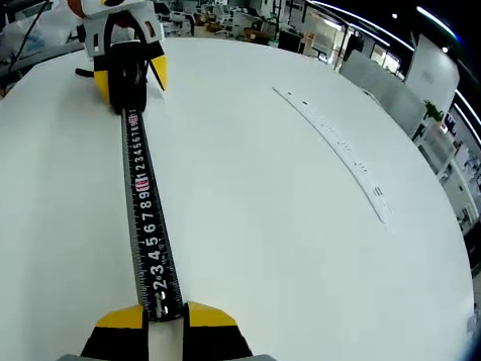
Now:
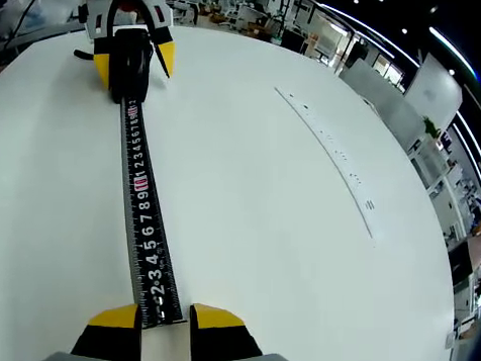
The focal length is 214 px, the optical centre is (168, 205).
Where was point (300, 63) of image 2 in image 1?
[298, 62]
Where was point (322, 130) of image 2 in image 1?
[323, 124]
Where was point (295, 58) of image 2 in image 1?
[293, 58]
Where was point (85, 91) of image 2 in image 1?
[87, 106]
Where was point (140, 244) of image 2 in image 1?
[142, 240]
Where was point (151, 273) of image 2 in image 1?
[153, 268]
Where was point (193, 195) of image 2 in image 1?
[196, 196]
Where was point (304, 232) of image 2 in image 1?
[311, 224]
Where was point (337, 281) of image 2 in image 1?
[349, 272]
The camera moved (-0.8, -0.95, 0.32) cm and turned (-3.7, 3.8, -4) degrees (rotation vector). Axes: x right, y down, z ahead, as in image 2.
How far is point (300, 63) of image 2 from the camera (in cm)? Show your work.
In image 1: (298, 62)
Lens distortion: too large to triangulate
Depth ≈ 49.5 cm
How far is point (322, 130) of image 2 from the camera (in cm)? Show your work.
In image 1: (323, 124)
Lens distortion: too large to triangulate
Depth ≈ 26.5 cm
